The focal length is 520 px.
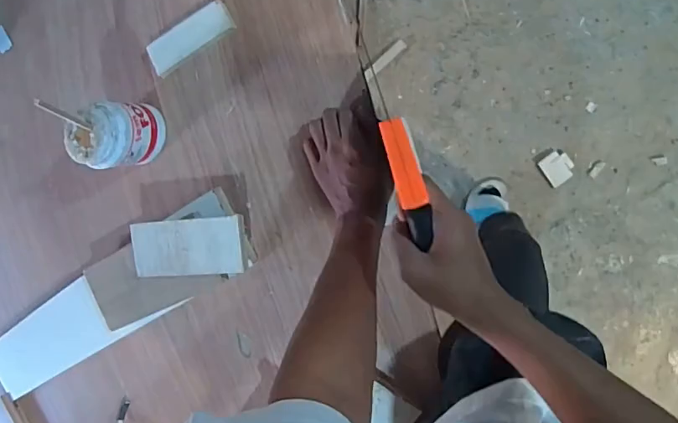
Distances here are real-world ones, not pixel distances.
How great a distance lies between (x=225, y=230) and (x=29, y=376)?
19.70 inches

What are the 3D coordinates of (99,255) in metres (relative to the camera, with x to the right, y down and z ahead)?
(-0.356, 0.057, 0.702)

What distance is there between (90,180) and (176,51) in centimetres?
22.8

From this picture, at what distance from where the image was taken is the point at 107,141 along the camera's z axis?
0.543m

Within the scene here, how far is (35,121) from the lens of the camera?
0.706 meters

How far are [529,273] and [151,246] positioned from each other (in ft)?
1.851

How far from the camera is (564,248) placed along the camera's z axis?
129.8cm

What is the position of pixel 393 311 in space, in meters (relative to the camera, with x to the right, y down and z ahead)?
(0.067, 0.124, 0.634)

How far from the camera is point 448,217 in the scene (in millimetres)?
416

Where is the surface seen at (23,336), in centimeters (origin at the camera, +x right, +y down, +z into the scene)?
(-54.4, 19.6, 74.2)

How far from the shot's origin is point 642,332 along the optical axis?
128.9cm

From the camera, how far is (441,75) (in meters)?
1.298

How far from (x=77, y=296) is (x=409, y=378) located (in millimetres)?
501

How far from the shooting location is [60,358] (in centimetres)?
72.2

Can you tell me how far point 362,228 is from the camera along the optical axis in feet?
1.740

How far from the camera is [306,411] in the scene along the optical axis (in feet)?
1.009
